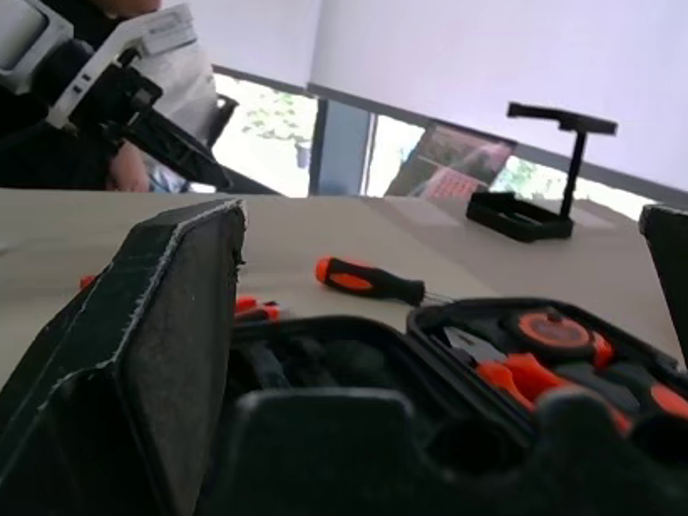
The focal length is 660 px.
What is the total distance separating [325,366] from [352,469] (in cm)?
32.8

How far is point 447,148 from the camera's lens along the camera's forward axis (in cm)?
114.5

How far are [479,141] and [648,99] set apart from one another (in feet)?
0.88

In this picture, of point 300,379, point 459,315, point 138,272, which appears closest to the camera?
point 138,272

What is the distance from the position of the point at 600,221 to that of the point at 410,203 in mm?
243

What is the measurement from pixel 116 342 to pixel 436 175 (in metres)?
1.13

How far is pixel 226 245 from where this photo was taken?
0.09m

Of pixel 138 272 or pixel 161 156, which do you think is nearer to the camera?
pixel 138 272

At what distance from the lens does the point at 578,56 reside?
40.95 inches

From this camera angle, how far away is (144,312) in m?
0.07

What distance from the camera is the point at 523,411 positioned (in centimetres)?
32.2

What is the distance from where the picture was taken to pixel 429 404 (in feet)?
1.10

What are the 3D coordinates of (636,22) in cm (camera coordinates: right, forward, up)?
(44.7, 94.9, 35.9)

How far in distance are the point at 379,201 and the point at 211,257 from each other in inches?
28.05

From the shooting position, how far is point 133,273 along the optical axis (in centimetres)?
7.1

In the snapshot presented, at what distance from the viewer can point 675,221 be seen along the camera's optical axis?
3.56 inches

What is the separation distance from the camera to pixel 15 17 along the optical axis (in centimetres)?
40.9

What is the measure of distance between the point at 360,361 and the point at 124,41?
24.1 cm

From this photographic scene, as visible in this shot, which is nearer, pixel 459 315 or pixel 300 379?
pixel 300 379

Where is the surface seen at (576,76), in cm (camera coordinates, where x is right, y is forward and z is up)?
(38.5, 104.5, 30.1)

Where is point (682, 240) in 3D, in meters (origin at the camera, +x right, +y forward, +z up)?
(0.047, 0.089, 0.002)

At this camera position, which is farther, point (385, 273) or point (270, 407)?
point (385, 273)

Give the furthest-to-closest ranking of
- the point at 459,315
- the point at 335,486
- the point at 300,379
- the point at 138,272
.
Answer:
the point at 459,315 → the point at 300,379 → the point at 138,272 → the point at 335,486
